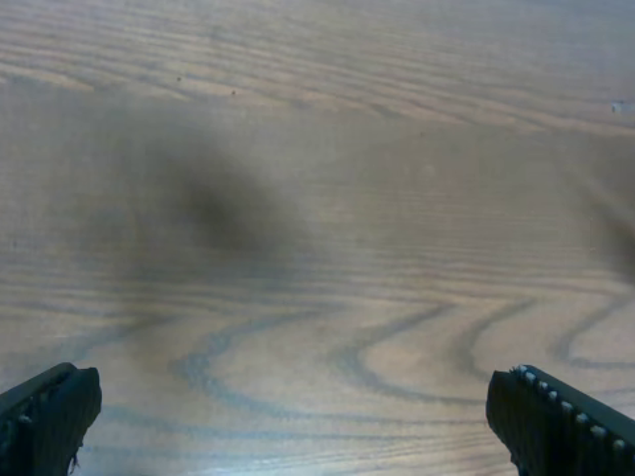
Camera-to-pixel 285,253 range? 33.1 cm
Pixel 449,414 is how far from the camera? 32.4 cm
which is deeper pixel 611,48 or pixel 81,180 pixel 611,48
